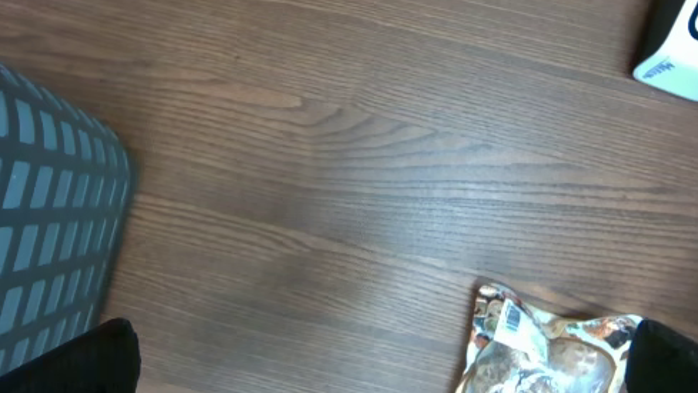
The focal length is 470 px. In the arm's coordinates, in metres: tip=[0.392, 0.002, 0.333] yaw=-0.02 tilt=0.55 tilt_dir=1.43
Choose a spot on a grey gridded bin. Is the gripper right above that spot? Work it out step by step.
Grey gridded bin: at (26, 180)
Where the gripper would land: (349, 251)
Error right in the image ≈ -0.177 m
Error up in the image ≈ 0.047 m
Image right, in the arm's axes = (cos(yaw), sin(yaw)) = (cos(-0.02), sin(-0.02)) = (1.000, -0.020)
Image up, in the arm's axes = (-sin(yaw), cos(yaw)) = (0.020, 1.000)
Move = error right × image right + error up × image up = -0.177 × (1.000, -0.020) + 0.047 × (0.020, 1.000) = (-0.176, 0.051) m
New position = tip + move = (0.392, 0.002) + (-0.176, 0.051) = (0.216, 0.053) m
Distance to move = √((-0.176)² + 0.051²) = 0.183 m
Lined up (within 0.02 m)? 0.183 ≥ 0.02, so no
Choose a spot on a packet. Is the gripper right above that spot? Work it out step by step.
Packet: at (547, 360)
Where the gripper would land: (349, 251)
Error right in the image ≈ 0.187 m
Error up in the image ≈ -0.101 m
Image right, in the arm's axes = (cos(yaw), sin(yaw)) = (cos(-0.02), sin(-0.02)) = (1.000, -0.020)
Image up, in the arm's axes = (-sin(yaw), cos(yaw)) = (0.020, 1.000)
Move = error right × image right + error up × image up = 0.187 × (1.000, -0.020) + (-0.101) × (0.020, 1.000) = (0.185, -0.105) m
New position = tip + move = (0.392, 0.002) + (0.185, -0.105) = (0.577, -0.103) m
Distance to move = √(0.185² + (-0.105)²) = 0.213 m
Lined up (within 0.02 m)? 0.213 ≥ 0.02, so no
